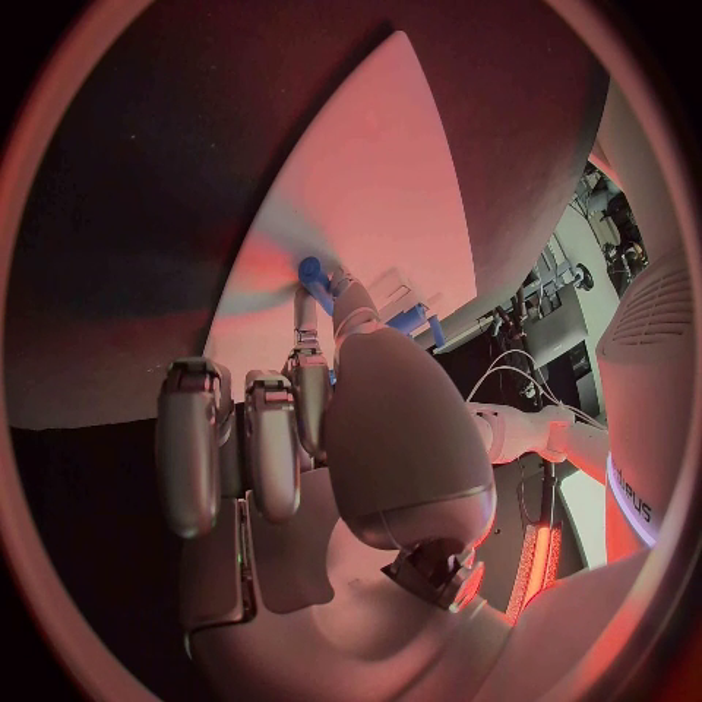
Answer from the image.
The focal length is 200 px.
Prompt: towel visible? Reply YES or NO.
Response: NO

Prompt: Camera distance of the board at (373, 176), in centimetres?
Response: approx. 7.6 centimeters

